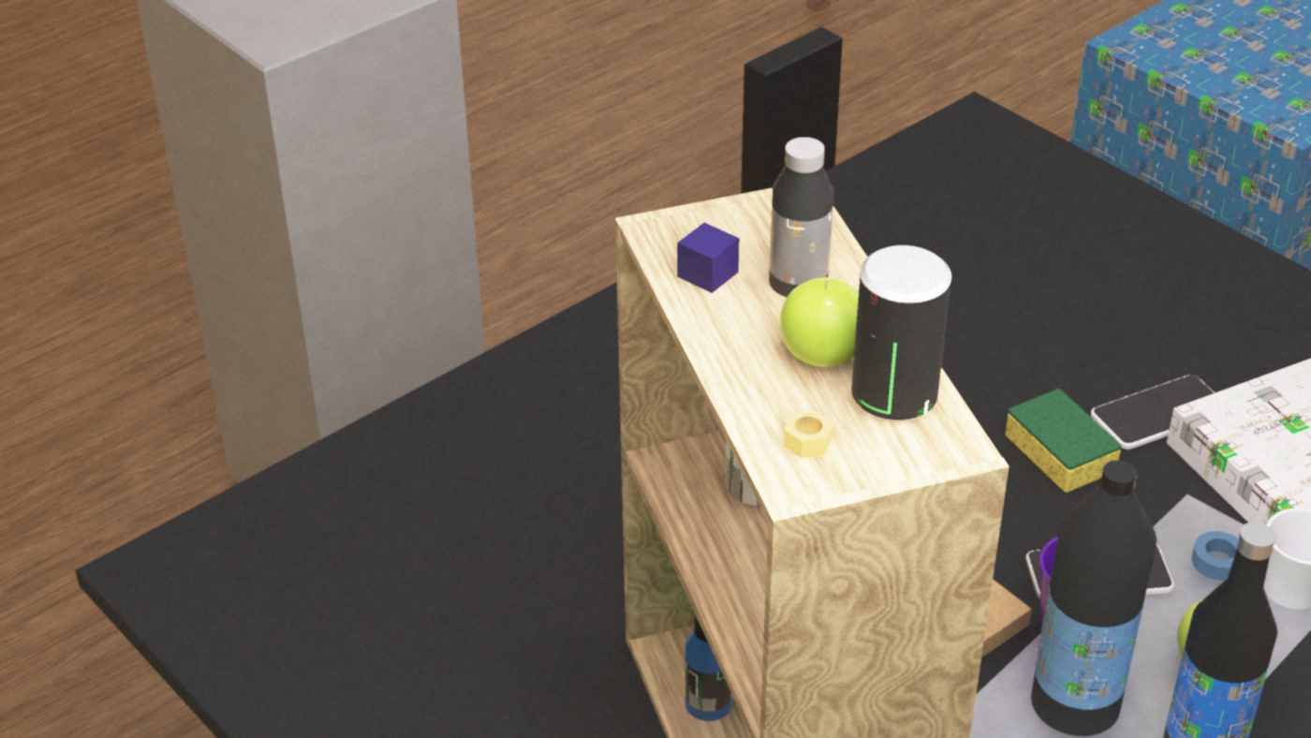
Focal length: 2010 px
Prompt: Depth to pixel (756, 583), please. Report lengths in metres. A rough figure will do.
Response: 1.7

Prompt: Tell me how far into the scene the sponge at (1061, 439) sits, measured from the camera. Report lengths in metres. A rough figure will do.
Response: 2.2

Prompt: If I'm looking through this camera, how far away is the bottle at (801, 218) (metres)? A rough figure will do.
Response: 1.6

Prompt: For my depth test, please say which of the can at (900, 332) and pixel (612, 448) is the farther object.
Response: pixel (612, 448)

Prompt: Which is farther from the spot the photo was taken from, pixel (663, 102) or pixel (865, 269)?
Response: pixel (663, 102)

